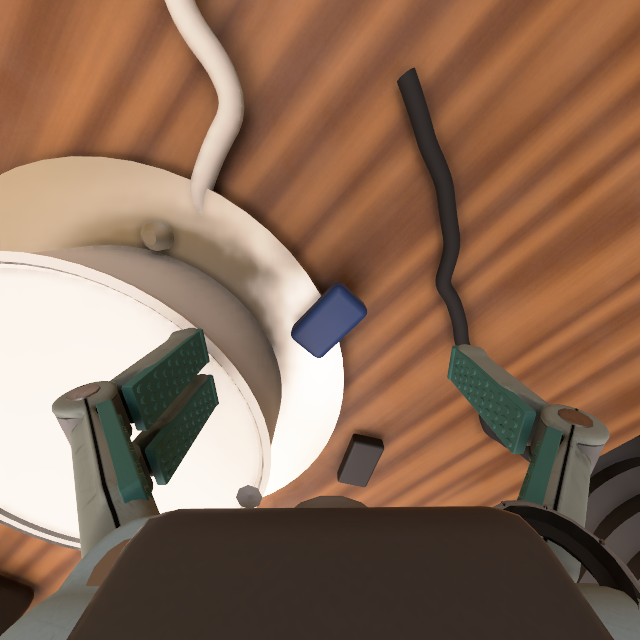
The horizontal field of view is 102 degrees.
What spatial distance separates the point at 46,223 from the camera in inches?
7.76

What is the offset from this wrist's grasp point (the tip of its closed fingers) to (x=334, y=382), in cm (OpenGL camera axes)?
(0.9, -3.7, -11.5)

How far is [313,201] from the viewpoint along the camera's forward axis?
19.8 centimetres

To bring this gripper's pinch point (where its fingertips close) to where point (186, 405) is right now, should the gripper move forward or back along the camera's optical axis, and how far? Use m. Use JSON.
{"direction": "back", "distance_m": 0.020}

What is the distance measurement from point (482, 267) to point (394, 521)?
242 mm

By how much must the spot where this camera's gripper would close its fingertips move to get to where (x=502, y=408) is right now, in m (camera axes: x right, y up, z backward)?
(0.061, -0.009, 0.039)

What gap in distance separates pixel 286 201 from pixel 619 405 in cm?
38.5

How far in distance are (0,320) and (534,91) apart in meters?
0.37

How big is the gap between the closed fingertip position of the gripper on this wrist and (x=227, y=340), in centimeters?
7.7

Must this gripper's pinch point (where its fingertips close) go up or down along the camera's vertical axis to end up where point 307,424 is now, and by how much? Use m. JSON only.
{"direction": "down", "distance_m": 0.086}

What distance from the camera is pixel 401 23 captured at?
0.16 meters

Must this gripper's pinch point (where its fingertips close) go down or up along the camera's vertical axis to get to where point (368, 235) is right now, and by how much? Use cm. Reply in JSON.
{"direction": "up", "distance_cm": 9.1}

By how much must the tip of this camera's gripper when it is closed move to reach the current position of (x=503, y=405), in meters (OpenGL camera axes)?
(0.061, -0.008, 0.040)

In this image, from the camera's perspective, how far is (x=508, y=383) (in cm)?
9.4

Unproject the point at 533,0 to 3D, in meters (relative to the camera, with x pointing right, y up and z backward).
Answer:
(0.129, 0.194, -0.155)

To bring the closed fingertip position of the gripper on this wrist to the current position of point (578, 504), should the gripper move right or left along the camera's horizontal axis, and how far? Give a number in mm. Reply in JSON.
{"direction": "right", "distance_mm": 55}

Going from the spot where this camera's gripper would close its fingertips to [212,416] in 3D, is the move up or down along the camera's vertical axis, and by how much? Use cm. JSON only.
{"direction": "down", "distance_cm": 4.3}

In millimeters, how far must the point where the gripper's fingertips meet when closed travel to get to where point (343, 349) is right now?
116

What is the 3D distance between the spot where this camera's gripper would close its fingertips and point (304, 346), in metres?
0.08

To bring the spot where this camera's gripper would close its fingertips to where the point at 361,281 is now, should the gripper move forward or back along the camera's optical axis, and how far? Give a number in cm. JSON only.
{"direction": "forward", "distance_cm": 9.0}
